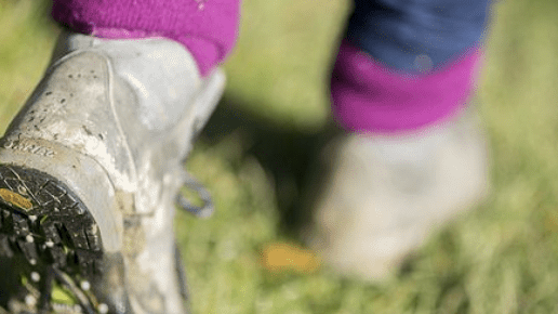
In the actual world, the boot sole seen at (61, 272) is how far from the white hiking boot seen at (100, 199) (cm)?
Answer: 7.4 cm
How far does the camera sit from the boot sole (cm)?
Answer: 73.5 cm
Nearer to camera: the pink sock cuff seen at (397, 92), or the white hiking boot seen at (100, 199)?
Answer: The white hiking boot
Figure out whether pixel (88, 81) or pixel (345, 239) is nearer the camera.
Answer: Pixel (88, 81)
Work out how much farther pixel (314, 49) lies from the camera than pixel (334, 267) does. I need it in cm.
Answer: 31.3 cm
